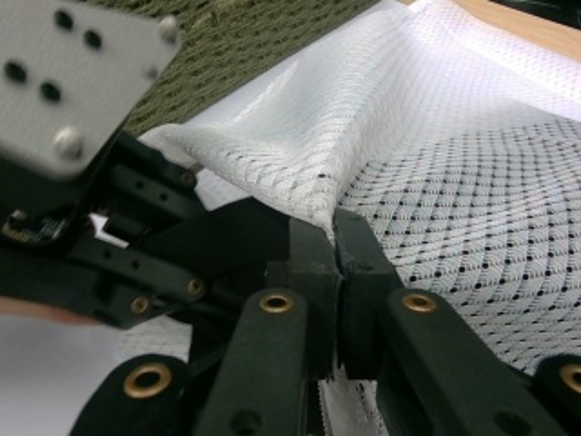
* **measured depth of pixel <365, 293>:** 7.8 cm
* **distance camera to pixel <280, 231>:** 13.6 cm
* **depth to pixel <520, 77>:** 33.3 cm
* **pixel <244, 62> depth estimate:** 34.6 cm
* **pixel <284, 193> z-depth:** 13.1 cm
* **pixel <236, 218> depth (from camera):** 14.0 cm
